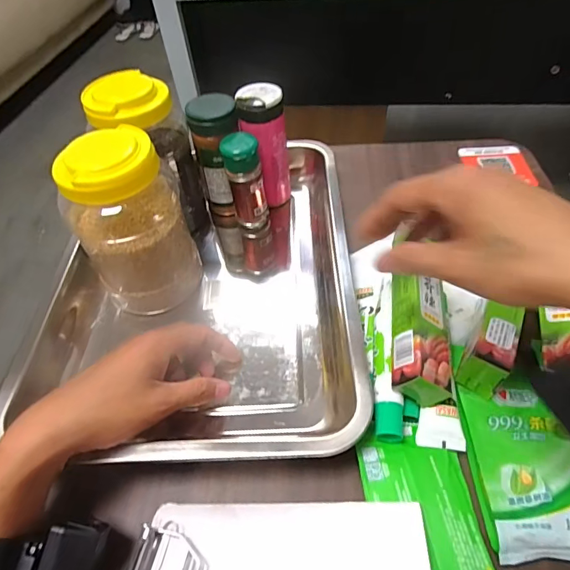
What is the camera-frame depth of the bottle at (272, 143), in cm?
47.7
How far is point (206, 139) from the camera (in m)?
0.454
